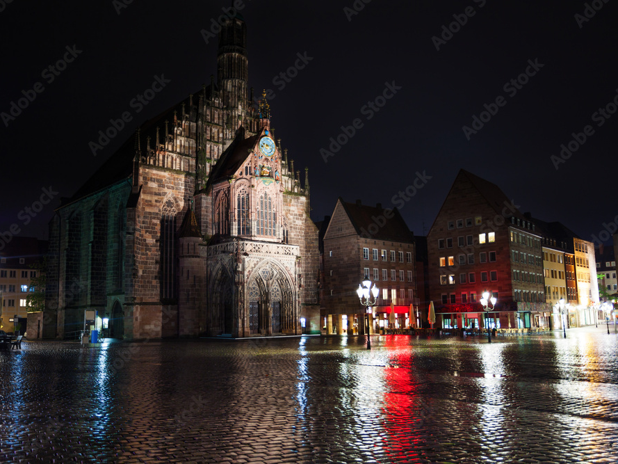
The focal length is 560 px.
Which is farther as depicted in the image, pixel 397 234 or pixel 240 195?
pixel 397 234

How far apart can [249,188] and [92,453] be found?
4001cm

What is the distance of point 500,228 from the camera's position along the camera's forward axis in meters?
65.3

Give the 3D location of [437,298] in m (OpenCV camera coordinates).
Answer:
(16.35, 8.39, 71.29)

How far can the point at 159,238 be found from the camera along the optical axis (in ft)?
153

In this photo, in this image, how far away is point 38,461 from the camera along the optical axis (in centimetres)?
719

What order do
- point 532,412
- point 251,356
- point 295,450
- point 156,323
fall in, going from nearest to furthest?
point 295,450
point 532,412
point 251,356
point 156,323

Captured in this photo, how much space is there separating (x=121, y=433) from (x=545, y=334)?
5010 centimetres

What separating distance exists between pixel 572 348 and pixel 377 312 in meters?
38.2

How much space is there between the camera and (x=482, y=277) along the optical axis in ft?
220

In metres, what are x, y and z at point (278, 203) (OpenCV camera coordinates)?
(-2.66, -2.48, 48.77)

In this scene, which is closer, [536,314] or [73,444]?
[73,444]

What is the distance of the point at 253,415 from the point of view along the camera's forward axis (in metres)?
10.3

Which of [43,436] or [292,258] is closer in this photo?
[43,436]

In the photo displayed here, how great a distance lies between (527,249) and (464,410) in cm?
6492

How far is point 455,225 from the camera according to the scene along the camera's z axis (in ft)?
230

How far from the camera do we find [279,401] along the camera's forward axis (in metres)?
12.0

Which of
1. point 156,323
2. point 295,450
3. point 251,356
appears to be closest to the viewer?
point 295,450

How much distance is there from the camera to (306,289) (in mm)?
52565

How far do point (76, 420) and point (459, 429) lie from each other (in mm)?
6556

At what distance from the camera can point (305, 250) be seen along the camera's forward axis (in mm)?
53190

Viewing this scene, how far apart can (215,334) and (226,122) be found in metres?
19.8

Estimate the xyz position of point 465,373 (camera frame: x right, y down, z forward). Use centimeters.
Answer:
(481, 434, 1724)
